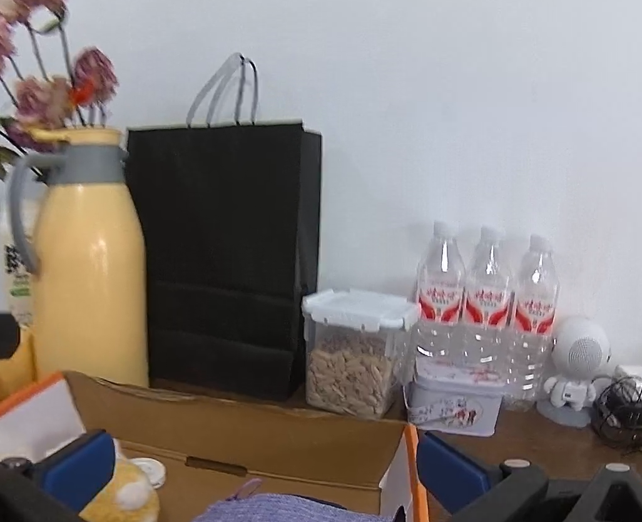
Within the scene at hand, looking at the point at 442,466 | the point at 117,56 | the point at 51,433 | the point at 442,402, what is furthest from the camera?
the point at 117,56

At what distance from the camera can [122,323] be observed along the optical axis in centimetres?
46.8

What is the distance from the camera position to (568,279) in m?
0.565

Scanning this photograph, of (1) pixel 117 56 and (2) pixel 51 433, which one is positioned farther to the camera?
(1) pixel 117 56

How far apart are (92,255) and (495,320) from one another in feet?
1.532

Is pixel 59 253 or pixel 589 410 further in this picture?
pixel 589 410

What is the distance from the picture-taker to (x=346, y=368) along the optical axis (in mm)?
502

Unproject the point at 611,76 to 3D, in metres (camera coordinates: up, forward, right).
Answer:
(0.267, 0.520, 0.406)

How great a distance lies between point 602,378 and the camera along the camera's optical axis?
52.7cm

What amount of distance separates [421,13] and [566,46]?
0.205 meters

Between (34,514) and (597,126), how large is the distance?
678mm

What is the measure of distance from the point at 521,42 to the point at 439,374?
17.68 inches

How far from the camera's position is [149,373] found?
57.8cm

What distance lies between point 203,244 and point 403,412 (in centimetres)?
31.2

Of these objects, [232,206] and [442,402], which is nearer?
[442,402]

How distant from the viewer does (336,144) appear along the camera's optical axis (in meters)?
0.612

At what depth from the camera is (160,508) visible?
12.21 inches

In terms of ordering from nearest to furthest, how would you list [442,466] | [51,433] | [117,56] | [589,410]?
[442,466]
[51,433]
[589,410]
[117,56]

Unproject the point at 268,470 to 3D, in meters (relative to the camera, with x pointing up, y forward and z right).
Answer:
(-0.182, 0.375, -0.043)

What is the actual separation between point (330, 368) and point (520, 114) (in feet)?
1.341

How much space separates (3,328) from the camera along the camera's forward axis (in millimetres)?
147

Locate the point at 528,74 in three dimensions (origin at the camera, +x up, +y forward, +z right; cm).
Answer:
(25.6, 54.7, 28.1)

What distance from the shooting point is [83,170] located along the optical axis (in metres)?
0.441
